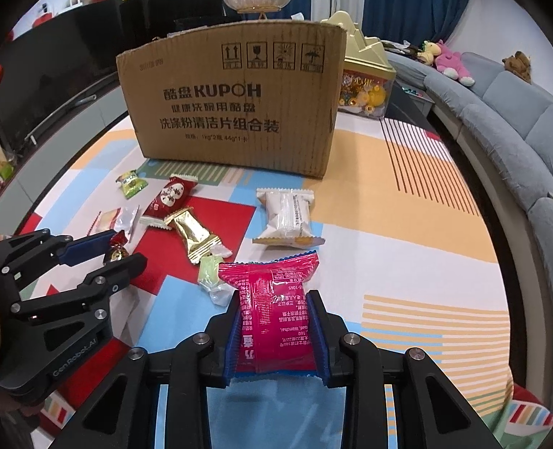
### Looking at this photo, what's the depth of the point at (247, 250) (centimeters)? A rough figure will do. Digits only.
17

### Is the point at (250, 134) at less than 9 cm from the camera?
no

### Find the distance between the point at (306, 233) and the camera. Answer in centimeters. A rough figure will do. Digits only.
16

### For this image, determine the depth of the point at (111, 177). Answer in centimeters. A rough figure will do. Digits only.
25

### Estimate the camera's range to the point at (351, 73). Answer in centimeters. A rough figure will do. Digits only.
29

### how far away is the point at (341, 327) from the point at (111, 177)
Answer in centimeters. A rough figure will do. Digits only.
32

